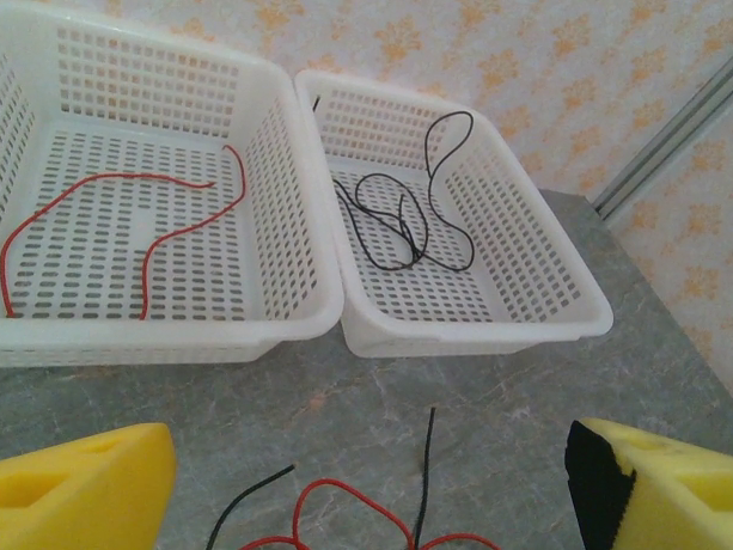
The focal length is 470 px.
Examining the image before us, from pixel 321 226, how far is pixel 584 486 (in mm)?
294

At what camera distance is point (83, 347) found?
24.3 centimetres

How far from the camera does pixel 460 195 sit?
609mm

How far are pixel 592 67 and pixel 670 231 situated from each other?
30.5cm

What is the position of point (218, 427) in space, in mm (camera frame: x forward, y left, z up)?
(341, 108, -111)

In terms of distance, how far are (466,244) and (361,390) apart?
0.26m

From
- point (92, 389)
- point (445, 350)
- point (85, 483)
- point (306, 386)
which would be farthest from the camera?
point (445, 350)

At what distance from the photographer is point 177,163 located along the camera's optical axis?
489mm

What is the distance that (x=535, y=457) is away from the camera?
16.93 inches

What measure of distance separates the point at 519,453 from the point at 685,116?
59.7 centimetres

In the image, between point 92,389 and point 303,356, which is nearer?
point 92,389

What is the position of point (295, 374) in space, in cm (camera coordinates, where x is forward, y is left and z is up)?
(39.3, 5.9, -8.3)

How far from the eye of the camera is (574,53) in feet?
1.94

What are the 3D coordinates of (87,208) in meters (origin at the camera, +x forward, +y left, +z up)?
(0.410, 0.247, 0.059)

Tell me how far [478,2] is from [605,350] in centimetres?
42.8

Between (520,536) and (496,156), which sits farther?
(496,156)

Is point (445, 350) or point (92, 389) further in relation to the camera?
point (445, 350)

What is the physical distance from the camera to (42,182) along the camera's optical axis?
410 millimetres

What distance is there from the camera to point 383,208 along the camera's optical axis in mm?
568

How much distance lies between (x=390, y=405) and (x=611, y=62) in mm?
540

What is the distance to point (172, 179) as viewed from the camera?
46.5 cm

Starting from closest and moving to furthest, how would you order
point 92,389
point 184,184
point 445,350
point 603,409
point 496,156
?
point 92,389 → point 445,350 → point 184,184 → point 603,409 → point 496,156

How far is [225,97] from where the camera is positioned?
0.50 metres
